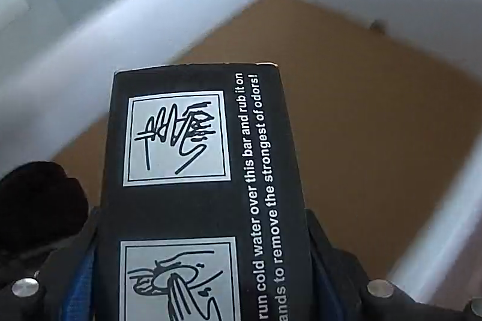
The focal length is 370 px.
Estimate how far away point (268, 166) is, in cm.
10.6
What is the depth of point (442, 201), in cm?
21.6
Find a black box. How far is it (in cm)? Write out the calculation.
Pixel: (194, 141)
Edges: (97, 236), (305, 224)
Apparent size = √((305 - 97)² + (236 - 224)²) = 208 px
Physical size ≈ 5.7 cm
Depth = focal length × physical size / apparent size = 370 × 5.7 / 208 = 10.1 cm
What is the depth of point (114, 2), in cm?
31.5
